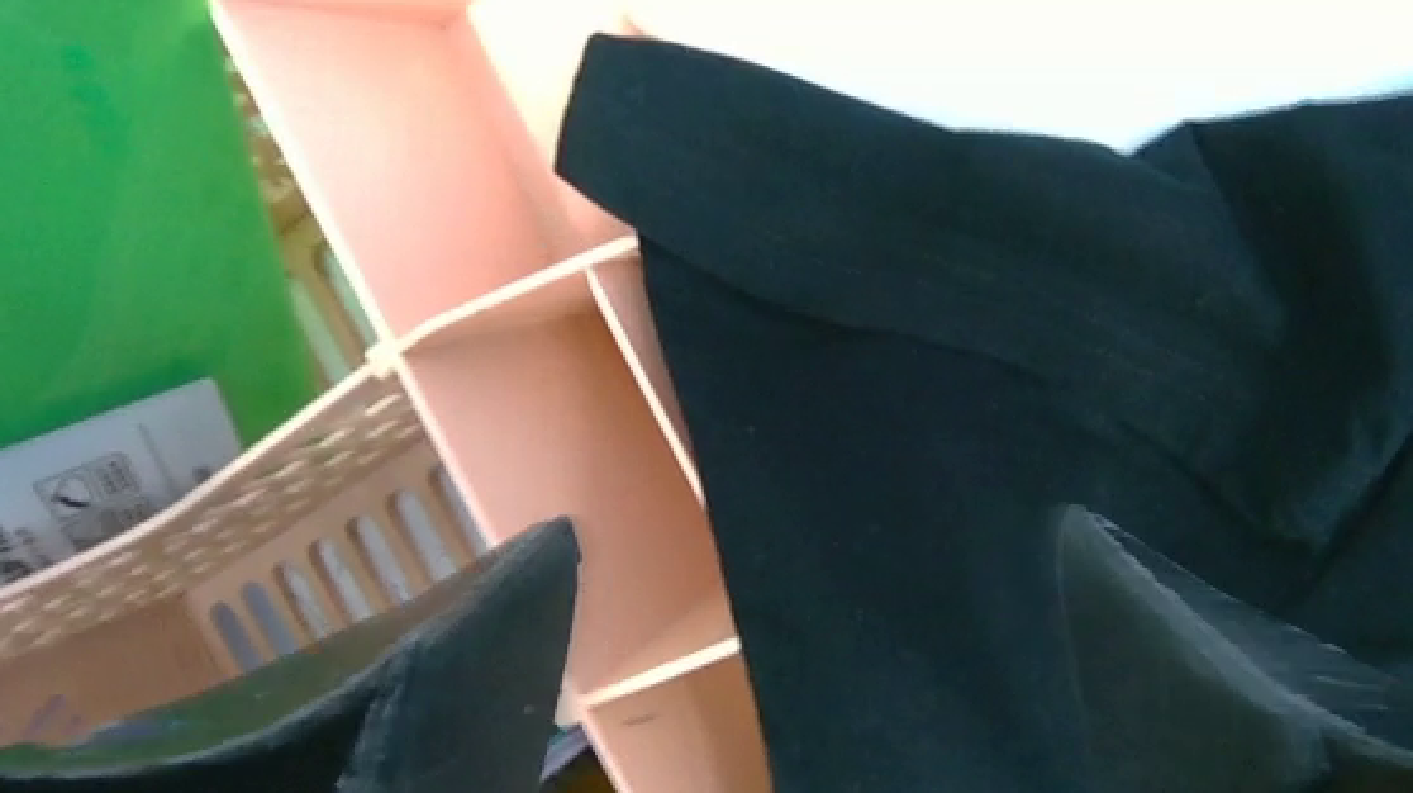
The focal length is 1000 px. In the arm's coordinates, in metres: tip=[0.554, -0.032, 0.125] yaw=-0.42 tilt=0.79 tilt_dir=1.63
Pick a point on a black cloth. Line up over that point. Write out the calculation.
Black cloth: at (1302, 340)
Going straight down, the gripper lands at: (931, 459)
Gap right in the image ≈ 0.064 m
Gap up in the image ≈ 0.023 m
Image right, in the arm's axes = (cos(yaw), sin(yaw)) = (cos(-0.42), sin(-0.42)) = (0.913, -0.408)
Image up, in the arm's axes = (-sin(yaw), cos(yaw)) = (0.408, 0.913)
Move = gap right × image right + gap up × image up = 0.064 × (0.913, -0.408) + 0.023 × (0.408, 0.913) = (0.068, -0.005) m
New position = tip + move = (0.554, -0.032) + (0.068, -0.005) = (0.622, -0.037) m
Distance to move = √(0.068² + (-0.005)²) = 0.068 m
Lined up already (within 0.02 m)? 0.068 ≥ 0.02, so no
